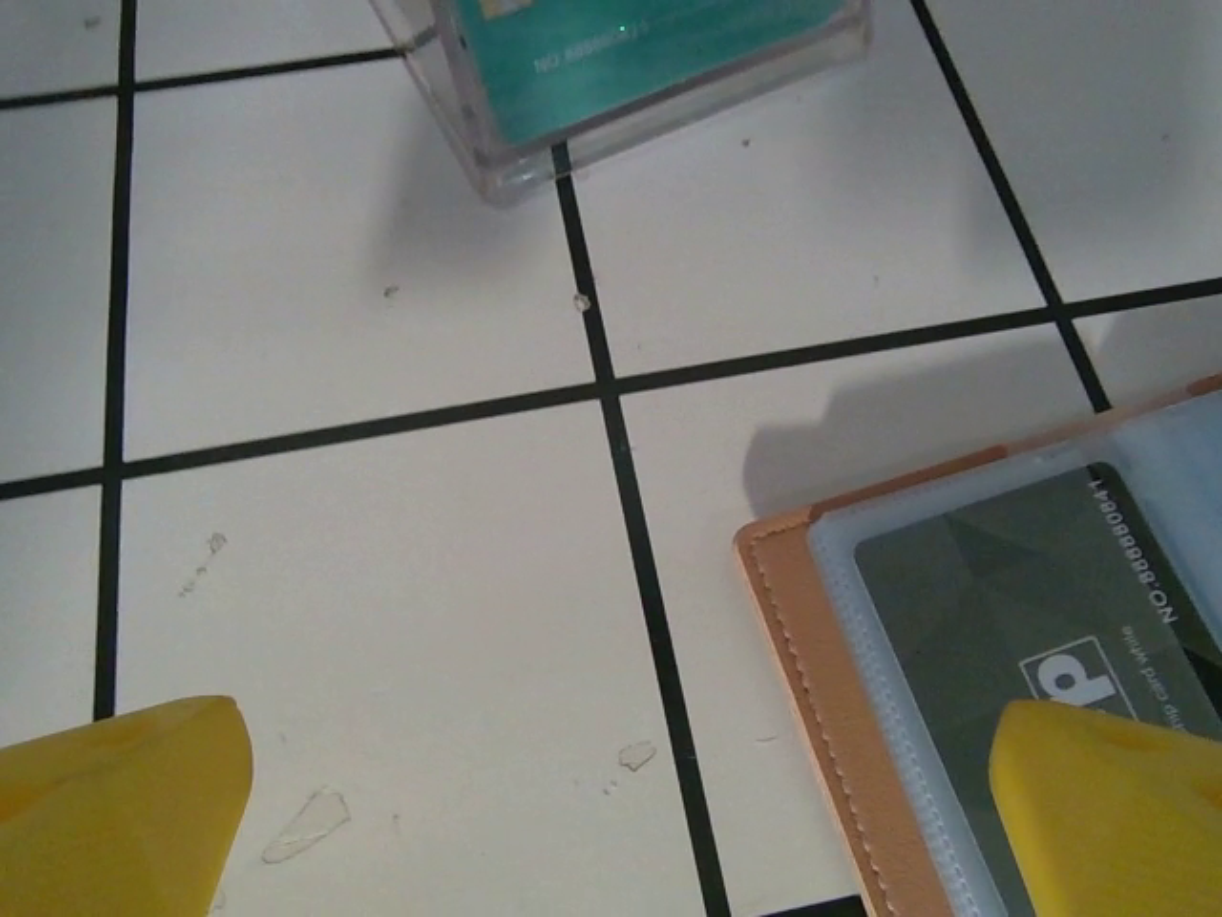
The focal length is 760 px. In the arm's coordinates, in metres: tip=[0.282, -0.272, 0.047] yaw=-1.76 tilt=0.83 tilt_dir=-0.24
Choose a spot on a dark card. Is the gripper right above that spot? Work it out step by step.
Dark card: at (1039, 614)
Where the gripper would land: (606, 743)
Gap right in the image ≈ 0.074 m
Gap up in the image ≈ 0.020 m
Image right, in the arm's axes = (cos(yaw), sin(yaw)) = (cos(-1.76), sin(-1.76)) = (-0.188, -0.982)
Image up, in the arm's axes = (-sin(yaw), cos(yaw)) = (0.982, -0.188)
Move = gap right × image right + gap up × image up = 0.074 × (-0.188, -0.982) + 0.020 × (0.982, -0.188) = (0.006, -0.076) m
New position = tip + move = (0.282, -0.272) + (0.006, -0.076) = (0.288, -0.348) m
Length of the move = √(0.006² + (-0.076)²) = 0.076 m
Lined up (within 0.02 m)? 0.076 ≥ 0.02, so no
